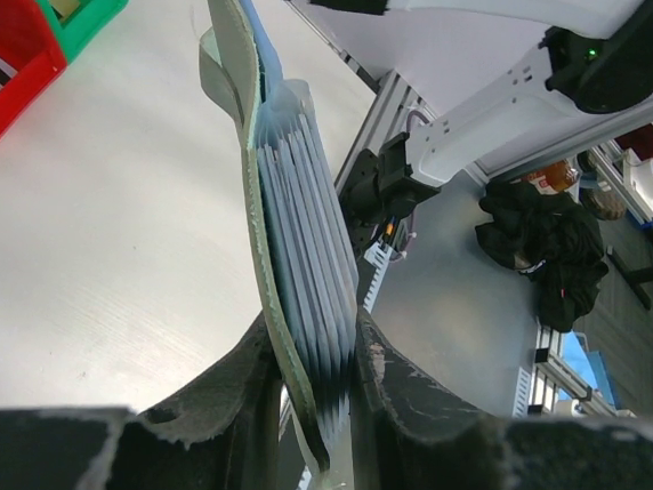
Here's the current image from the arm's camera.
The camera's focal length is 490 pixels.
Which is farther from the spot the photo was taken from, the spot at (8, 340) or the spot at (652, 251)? the spot at (652, 251)
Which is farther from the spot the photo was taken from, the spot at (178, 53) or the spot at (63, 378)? the spot at (178, 53)
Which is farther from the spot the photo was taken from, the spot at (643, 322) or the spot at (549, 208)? the spot at (643, 322)
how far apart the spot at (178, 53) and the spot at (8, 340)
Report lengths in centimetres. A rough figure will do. 38 centimeters
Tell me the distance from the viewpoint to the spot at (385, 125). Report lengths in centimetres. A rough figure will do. 83 centimeters
